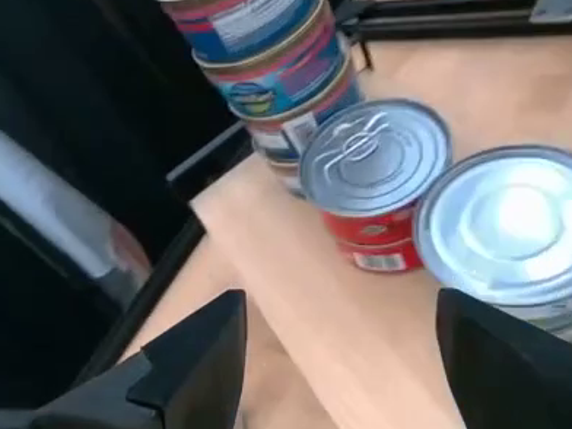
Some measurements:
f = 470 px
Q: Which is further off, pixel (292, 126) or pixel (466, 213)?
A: Pixel (292, 126) is more distant.
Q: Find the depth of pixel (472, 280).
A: 20.1 centimeters, roughly.
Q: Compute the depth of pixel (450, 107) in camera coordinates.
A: Its depth is about 57.5 centimeters.
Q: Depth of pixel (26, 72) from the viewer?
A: Around 124.9 centimeters.
